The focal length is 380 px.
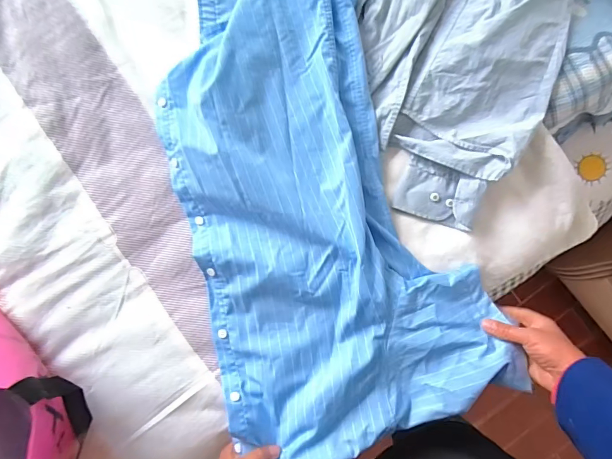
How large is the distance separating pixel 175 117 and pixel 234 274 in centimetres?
21.9

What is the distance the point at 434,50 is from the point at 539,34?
0.380ft

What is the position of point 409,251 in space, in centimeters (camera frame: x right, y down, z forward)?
(13.6, 3.1, 51.0)

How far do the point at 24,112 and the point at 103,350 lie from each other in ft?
1.072

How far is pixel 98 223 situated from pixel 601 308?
3.784 ft

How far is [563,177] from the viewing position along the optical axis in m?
0.510

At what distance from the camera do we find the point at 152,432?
0.486m

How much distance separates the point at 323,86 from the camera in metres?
0.504

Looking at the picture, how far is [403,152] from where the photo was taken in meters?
0.528

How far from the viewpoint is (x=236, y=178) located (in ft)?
1.572

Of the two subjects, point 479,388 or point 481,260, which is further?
point 481,260

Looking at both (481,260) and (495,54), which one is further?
(481,260)

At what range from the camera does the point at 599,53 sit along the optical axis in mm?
476

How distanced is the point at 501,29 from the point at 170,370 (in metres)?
0.584

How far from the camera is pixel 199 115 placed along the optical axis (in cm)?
48.9

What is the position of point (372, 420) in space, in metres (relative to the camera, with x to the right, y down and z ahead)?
(0.084, 0.246, 0.480)

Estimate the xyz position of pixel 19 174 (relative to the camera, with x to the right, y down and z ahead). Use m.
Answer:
(-0.369, -0.070, 0.488)

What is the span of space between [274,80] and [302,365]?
37.1 centimetres

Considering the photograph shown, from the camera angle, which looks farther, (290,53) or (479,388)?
(290,53)

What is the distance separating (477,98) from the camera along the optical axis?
50.1 cm

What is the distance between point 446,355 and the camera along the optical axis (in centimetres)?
48.5
